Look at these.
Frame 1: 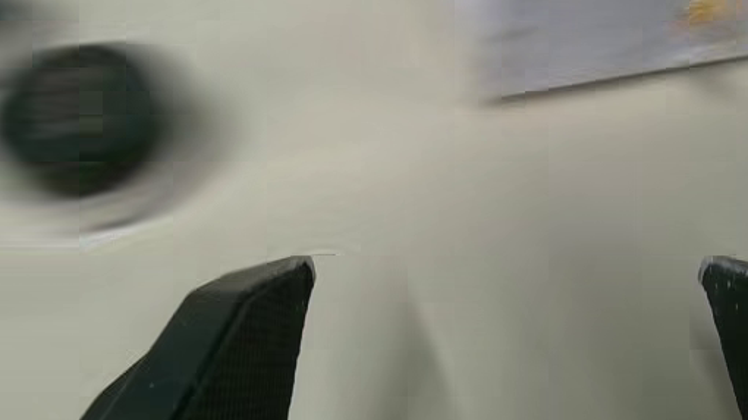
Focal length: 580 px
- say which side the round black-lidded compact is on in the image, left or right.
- Left.
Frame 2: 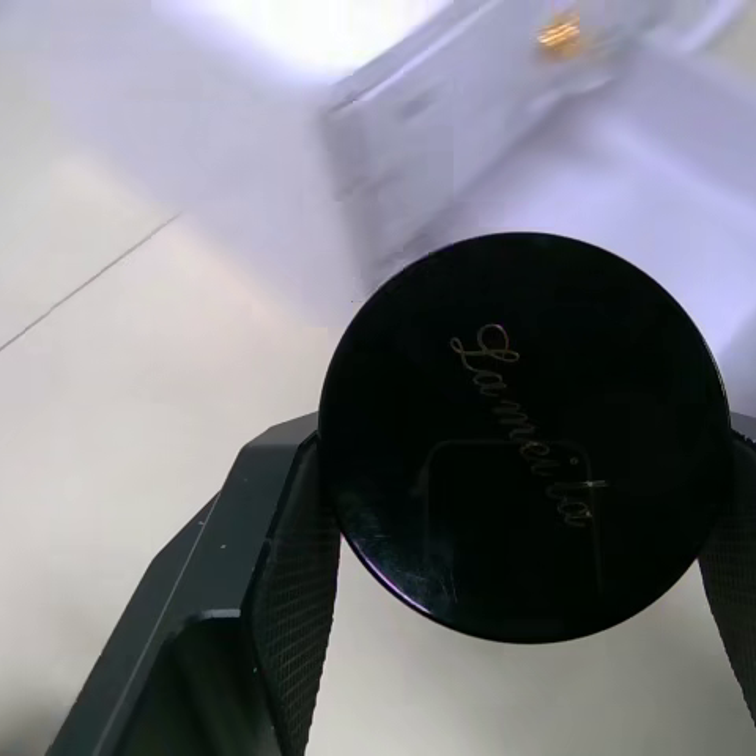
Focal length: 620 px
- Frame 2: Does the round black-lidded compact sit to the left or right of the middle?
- Right.
